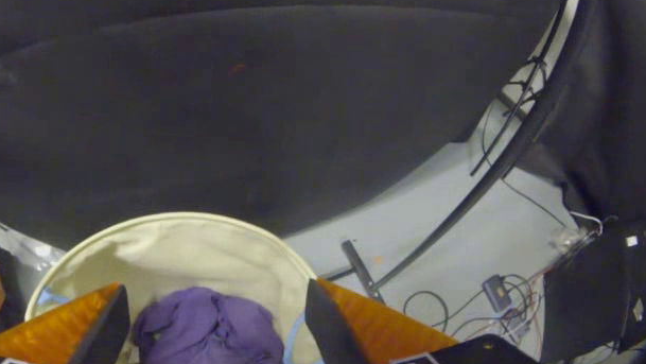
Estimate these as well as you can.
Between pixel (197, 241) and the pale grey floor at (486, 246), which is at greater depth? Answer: the pale grey floor at (486, 246)
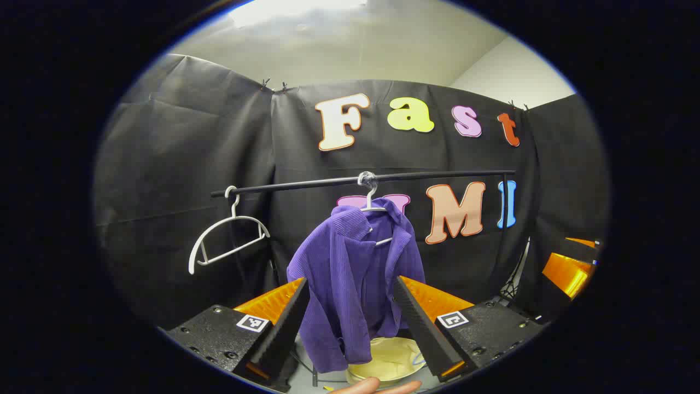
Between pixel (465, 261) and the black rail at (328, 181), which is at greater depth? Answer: pixel (465, 261)
